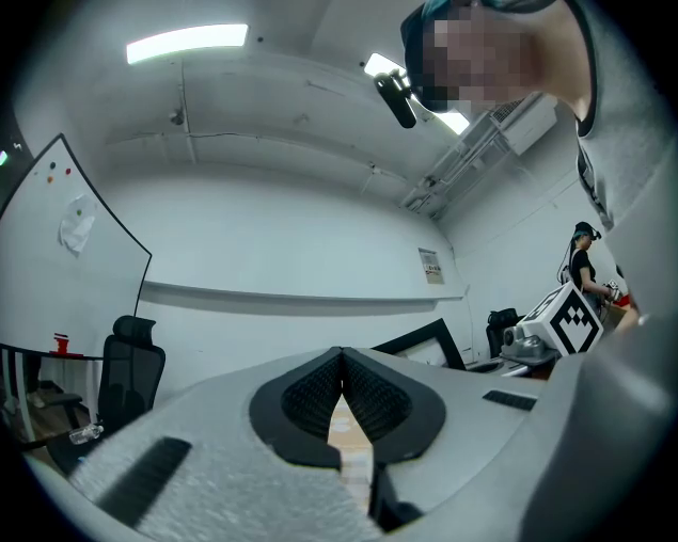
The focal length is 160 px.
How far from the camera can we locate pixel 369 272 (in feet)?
5.311

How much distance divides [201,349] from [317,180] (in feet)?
7.117

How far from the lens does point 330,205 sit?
1795 mm

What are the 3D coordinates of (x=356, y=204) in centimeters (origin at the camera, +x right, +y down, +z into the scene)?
(22.0, -85.8, 196.1)

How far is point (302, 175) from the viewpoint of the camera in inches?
72.81

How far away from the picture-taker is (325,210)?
1731 millimetres

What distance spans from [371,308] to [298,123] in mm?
2184

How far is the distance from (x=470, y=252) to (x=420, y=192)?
118.9cm

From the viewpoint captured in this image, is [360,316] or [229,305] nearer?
[229,305]

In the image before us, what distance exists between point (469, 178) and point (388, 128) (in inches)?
61.58

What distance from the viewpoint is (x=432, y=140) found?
154.9 centimetres

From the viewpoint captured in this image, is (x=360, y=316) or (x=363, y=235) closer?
(x=360, y=316)

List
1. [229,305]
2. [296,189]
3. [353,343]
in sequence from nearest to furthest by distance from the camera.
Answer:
[229,305], [353,343], [296,189]

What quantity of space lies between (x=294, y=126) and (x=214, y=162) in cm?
108.8

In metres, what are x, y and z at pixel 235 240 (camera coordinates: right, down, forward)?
(-0.908, -0.264, 1.254)

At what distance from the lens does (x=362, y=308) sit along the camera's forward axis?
5.103ft

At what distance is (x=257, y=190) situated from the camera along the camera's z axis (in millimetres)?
1530

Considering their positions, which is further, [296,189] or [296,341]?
[296,189]

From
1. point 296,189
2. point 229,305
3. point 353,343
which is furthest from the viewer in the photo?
point 296,189

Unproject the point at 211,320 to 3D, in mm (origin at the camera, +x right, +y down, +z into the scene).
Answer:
(-1010, 402, 1059)

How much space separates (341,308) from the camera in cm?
148.0

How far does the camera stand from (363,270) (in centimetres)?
159.9

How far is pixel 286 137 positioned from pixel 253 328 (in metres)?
1.981
